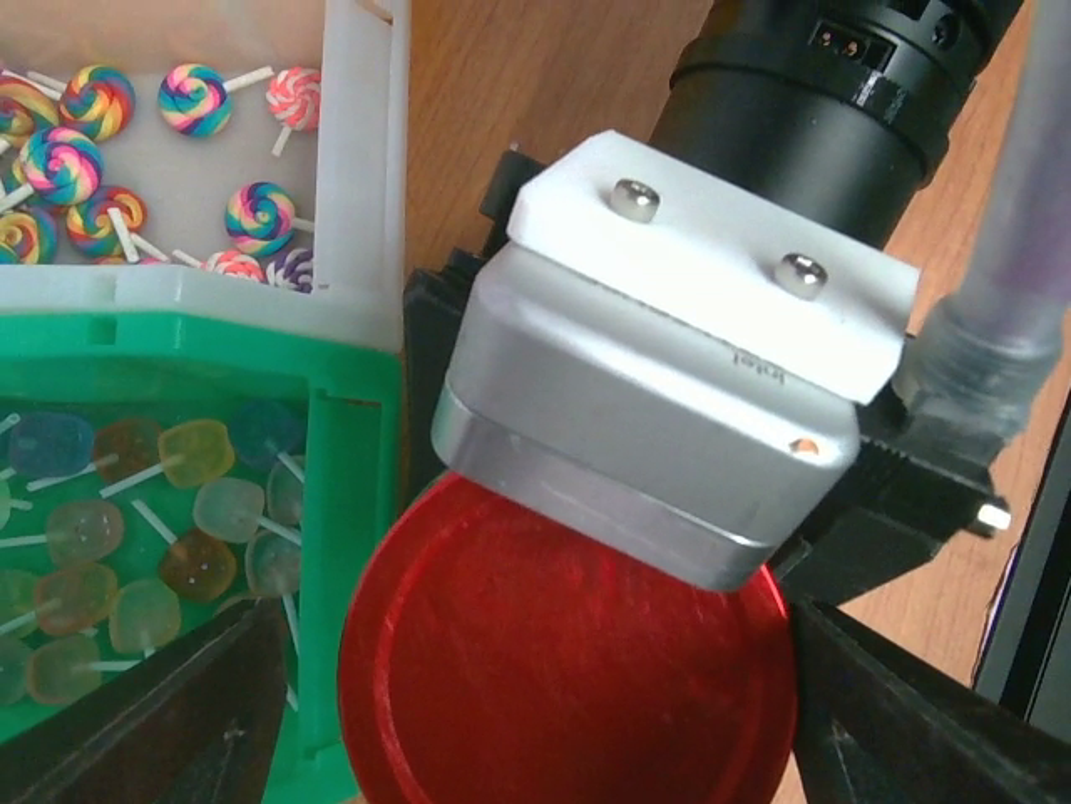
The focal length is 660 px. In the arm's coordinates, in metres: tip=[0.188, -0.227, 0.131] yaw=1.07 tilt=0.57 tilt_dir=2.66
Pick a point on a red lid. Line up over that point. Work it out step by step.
Red lid: at (522, 665)
Going straight down, the gripper lands at: (533, 641)
Offset right in the image ~ -0.002 m
Offset up in the image ~ -0.003 m
Image right, in the arm's axes = (cos(yaw), sin(yaw)) = (cos(1.07), sin(1.07)) = (0.480, 0.877)
Image up, in the arm's axes = (-sin(yaw), cos(yaw)) = (-0.877, 0.480)
Move = offset right * image right + offset up * image up = -0.002 * (0.480, 0.877) + (-0.003) * (-0.877, 0.480) = (0.002, -0.003) m
Goal = tip + move = (0.188, -0.227) + (0.002, -0.003) = (0.190, -0.230) m
Distance to move = sqrt(0.002**2 + (-0.003)**2) = 0.004 m
Lined up to begin with (within 0.02 m)? 0.004 < 0.02, so yes
